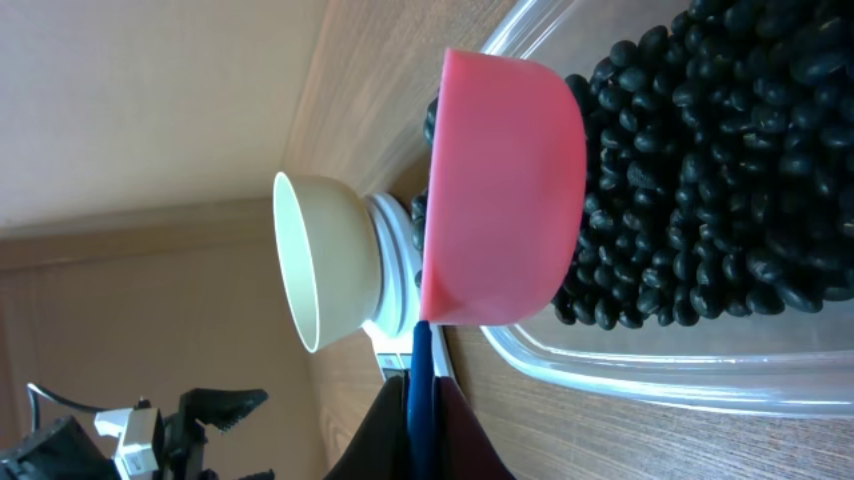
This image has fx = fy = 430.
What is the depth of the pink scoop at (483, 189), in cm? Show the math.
Physical size: about 3.8 cm
Endpoints: (429, 185), (582, 198)
Size in the image = sqrt((582 - 429)^2 + (198 - 185)^2) = 154 px
Depth = focal length * physical size / size in the image = 430 * 3.8 / 154 = 10.6 cm
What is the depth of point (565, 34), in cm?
20.8
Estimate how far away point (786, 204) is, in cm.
11.6
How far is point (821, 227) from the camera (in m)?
0.107
